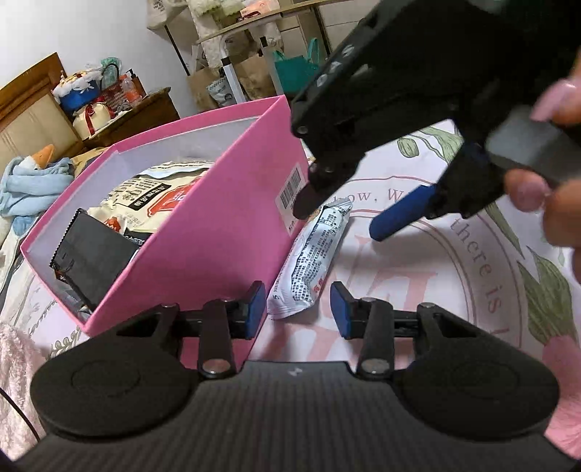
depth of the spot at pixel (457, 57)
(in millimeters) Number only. 62
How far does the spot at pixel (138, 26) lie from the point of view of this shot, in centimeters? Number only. 116.9
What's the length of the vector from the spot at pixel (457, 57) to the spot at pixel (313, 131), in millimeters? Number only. 64
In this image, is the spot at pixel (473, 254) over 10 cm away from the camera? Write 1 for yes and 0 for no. 1
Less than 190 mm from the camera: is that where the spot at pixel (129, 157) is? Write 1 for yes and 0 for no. 0
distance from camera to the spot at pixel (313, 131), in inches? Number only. 4.1
